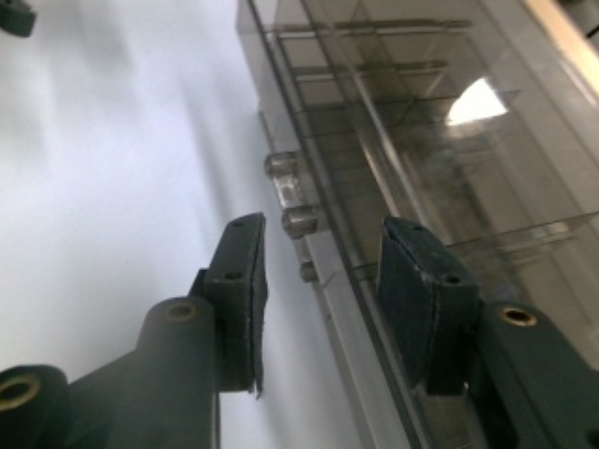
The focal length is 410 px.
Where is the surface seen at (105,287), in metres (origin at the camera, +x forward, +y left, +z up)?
(0.211, 0.102, -0.033)

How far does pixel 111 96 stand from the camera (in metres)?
0.27

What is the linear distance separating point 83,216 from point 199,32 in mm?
172

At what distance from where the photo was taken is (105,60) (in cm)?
28.2

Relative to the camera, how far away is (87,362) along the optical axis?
19.4 cm

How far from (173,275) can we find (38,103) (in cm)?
14.9

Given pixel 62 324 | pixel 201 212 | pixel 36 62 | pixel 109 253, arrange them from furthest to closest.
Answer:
pixel 36 62
pixel 201 212
pixel 109 253
pixel 62 324

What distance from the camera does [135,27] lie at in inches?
11.89

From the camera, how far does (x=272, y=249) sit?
239 mm

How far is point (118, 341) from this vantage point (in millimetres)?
200

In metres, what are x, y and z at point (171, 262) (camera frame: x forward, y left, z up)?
(0.224, 0.071, -0.021)

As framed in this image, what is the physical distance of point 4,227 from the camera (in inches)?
8.46

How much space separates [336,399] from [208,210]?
12.7 cm

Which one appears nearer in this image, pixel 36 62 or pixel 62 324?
pixel 62 324

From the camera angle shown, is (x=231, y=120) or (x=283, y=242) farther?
(x=231, y=120)

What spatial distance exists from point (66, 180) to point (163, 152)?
5.9 cm

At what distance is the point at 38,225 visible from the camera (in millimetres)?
219

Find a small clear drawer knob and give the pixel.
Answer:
(300, 223)
